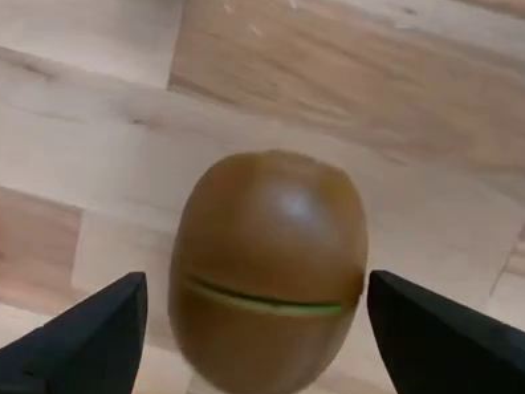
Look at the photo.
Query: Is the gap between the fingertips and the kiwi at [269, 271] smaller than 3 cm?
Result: Yes
